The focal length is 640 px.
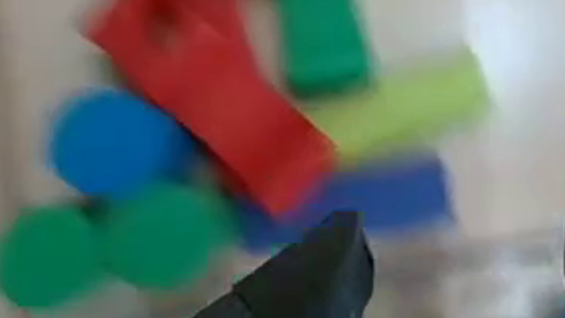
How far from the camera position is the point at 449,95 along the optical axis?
225 mm

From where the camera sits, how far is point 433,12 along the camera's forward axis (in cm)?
23.8

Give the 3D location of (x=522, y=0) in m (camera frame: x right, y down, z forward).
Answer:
(0.093, -0.062, 0.235)

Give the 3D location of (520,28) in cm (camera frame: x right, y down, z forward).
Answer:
(9.2, -5.1, 23.5)

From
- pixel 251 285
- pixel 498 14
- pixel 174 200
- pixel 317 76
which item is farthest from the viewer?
pixel 498 14

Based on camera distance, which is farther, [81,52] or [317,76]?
[81,52]

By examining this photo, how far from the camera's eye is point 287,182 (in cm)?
20.1

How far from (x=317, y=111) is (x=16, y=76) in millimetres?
112

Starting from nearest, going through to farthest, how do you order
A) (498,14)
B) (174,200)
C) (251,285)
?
(251,285), (174,200), (498,14)

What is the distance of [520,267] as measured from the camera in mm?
234

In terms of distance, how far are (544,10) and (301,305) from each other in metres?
0.204

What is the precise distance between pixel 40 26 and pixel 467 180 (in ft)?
0.553

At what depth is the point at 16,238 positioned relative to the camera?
0.190 meters

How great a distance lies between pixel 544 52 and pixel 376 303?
0.116m

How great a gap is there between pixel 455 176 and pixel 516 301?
53 mm

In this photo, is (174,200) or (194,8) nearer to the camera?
(174,200)

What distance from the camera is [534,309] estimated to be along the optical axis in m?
0.233

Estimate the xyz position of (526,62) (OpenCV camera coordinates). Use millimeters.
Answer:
(94, -38, 235)

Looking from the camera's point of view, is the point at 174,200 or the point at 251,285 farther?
the point at 174,200

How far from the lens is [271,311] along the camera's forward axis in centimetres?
7.1

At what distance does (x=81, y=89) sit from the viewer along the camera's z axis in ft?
0.823

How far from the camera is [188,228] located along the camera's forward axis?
188mm

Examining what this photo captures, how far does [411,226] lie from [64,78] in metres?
0.138
